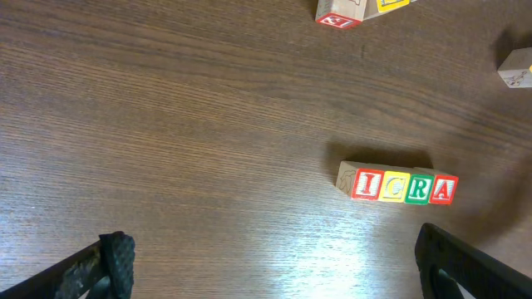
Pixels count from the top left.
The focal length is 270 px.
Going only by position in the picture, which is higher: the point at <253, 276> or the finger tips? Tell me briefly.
In the picture, the finger tips appear higher than the point at <253, 276>.
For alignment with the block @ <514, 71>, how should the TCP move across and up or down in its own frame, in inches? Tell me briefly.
You'd move 10.4 in right and 0.9 in up.
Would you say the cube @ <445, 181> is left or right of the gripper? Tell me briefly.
The cube @ <445, 181> is positioned to the gripper's right.
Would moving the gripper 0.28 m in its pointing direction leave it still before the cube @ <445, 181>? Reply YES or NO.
NO
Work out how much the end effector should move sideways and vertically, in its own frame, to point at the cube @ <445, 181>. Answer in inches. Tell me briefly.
Shift 7.2 in right and 3.0 in down.
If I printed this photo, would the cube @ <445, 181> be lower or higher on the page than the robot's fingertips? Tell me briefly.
The cube @ <445, 181> is higher in the photo.
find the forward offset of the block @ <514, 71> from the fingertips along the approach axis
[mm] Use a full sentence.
Counting only the direction the gripper points, the block @ <514, 71> is ahead of the jaw tips by 222 mm.
